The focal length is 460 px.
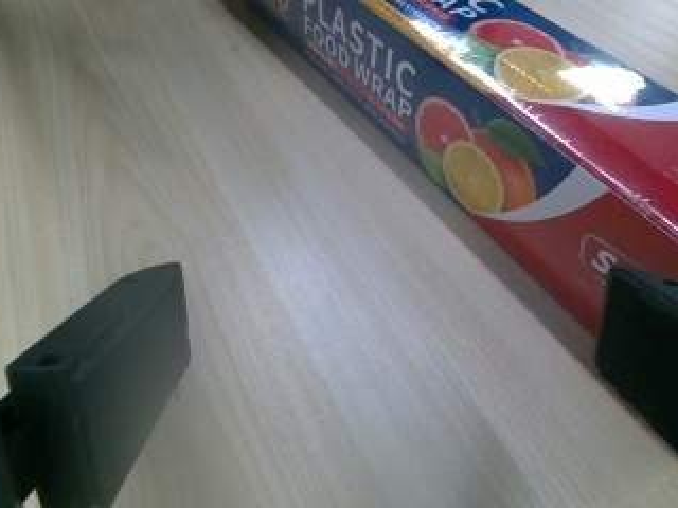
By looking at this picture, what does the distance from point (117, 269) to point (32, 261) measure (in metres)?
0.033

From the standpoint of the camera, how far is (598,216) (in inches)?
5.09

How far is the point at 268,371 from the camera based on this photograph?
0.478ft

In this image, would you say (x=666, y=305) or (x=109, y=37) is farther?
(x=109, y=37)

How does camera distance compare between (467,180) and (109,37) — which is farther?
(109,37)

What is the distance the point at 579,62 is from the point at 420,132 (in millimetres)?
60

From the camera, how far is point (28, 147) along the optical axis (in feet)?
0.688

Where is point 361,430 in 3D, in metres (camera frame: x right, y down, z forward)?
(0.007, 0.052, 0.134)

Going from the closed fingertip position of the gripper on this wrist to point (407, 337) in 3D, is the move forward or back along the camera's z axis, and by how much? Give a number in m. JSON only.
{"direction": "forward", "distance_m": 0.039}

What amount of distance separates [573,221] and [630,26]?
201mm

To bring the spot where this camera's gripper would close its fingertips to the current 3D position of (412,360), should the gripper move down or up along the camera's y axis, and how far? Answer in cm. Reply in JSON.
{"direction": "down", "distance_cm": 2.8}

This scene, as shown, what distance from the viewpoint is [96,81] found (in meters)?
0.238

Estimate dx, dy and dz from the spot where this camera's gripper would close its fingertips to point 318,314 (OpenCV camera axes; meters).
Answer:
(-0.018, 0.014, 0.045)

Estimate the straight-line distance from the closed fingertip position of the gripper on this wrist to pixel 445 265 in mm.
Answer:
62

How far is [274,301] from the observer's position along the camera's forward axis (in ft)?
0.527

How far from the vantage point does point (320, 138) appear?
0.209 meters

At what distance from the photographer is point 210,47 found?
25.4 cm

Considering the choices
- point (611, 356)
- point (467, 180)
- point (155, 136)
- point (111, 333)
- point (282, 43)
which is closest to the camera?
point (111, 333)

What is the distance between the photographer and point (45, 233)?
0.591 feet

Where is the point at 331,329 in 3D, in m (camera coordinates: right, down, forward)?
(-0.002, 0.025, 0.154)

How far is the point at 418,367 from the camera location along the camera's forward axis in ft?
0.478

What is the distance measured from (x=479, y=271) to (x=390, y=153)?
0.069 m

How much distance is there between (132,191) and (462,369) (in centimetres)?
14.7

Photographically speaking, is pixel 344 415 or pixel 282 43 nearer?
pixel 344 415

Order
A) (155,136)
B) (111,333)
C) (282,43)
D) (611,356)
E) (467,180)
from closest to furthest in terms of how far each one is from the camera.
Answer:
(111,333), (611,356), (467,180), (155,136), (282,43)

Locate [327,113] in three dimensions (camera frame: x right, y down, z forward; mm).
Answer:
(-5, -67, 220)

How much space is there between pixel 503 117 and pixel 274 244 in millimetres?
91
